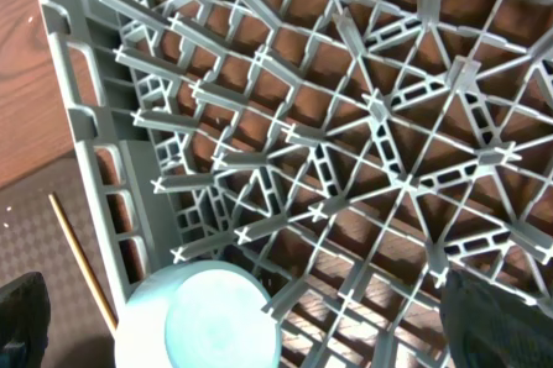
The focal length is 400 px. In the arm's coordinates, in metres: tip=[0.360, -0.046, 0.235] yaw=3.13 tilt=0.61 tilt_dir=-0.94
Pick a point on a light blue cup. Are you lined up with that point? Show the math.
Light blue cup: at (198, 335)
Spot straight below the gripper: (365, 219)
Error right in the picture ≈ -0.093 m
Error up in the picture ≈ -0.071 m
Picture right, in the arm's axes = (cos(yaw), sin(yaw)) = (cos(3.13), sin(3.13)) = (-1.000, 0.012)
Picture up, in the arm's axes = (-sin(yaw), cos(yaw)) = (-0.012, -1.000)
Move = error right · picture right + error up · picture up = -0.093 · (-1.000, 0.012) + (-0.071) · (-0.012, -1.000) = (0.094, 0.070) m
Target = tip + move = (0.360, -0.046) + (0.094, 0.070) = (0.454, 0.024) m
Length of the move = √(0.094² + 0.070²) = 0.117 m
Lined up (within 0.02 m)? 0.117 ≥ 0.02, so no
